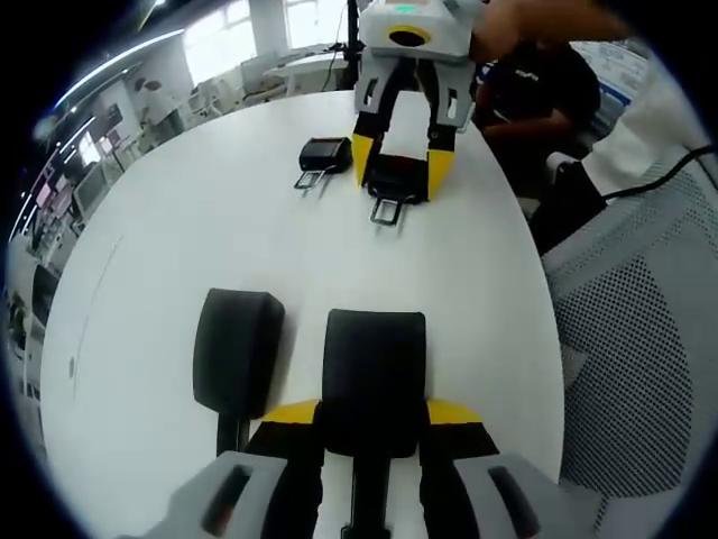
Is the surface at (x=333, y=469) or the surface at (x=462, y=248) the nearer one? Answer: The surface at (x=333, y=469)
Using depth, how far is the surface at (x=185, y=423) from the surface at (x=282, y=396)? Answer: About 8.5 centimetres
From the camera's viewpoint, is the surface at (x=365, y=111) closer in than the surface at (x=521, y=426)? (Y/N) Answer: N
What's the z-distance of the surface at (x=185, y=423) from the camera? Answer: About 10.8 centimetres
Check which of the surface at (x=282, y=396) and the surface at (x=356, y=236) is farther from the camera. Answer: The surface at (x=356, y=236)
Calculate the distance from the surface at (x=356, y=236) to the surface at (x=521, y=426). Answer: About 18.1 centimetres
